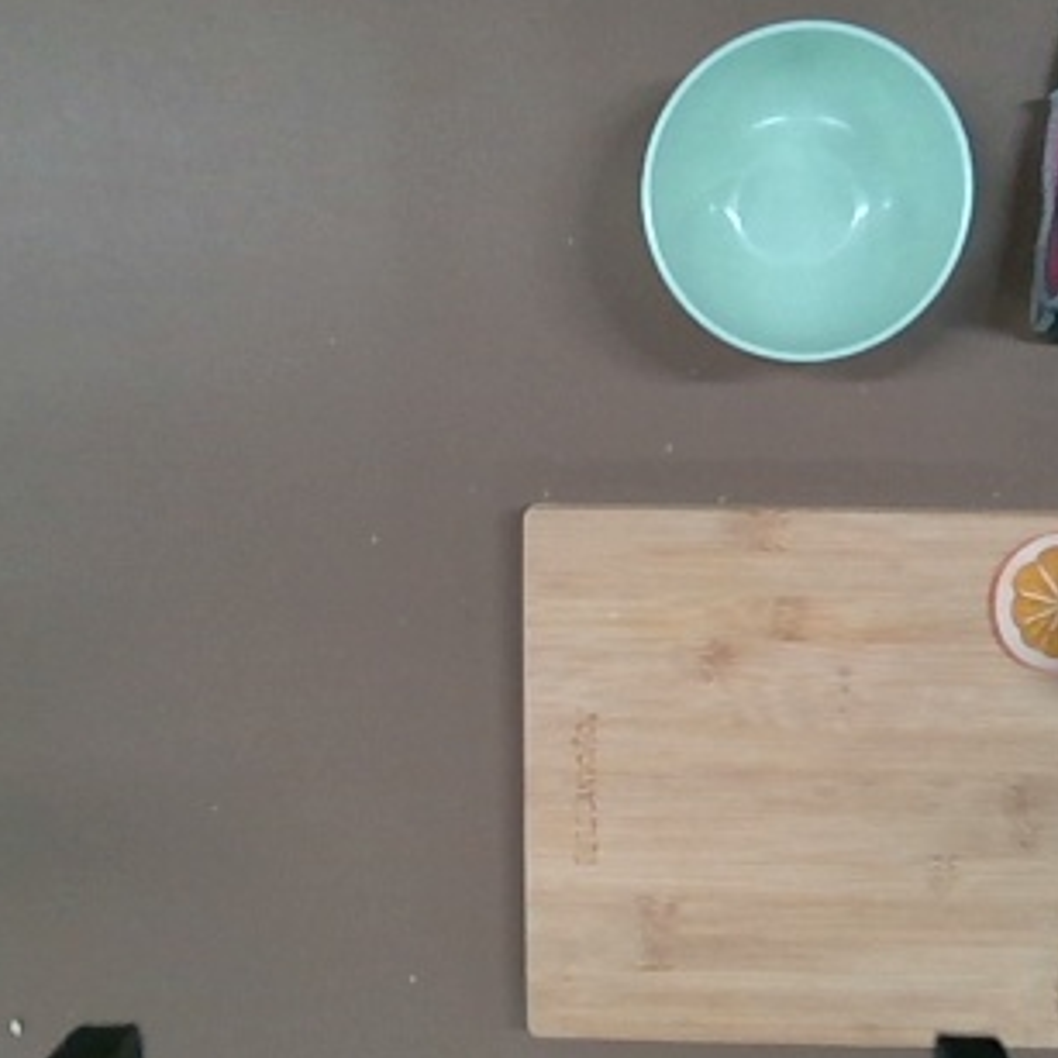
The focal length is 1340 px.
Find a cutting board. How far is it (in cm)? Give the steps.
Position in the image: (804, 797)
Edge pixels: (919, 1041), (925, 514)
Apparent size = √((925 − 919)² + (1041 − 514)²) = 527 px
Physical size ≈ 23.7 cm
Depth = focal length × physical size / apparent size = 1340 × 23.7 / 527 = 60.3 cm
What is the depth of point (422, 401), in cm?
55.8
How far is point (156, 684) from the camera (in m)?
0.58
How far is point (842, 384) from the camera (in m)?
0.55
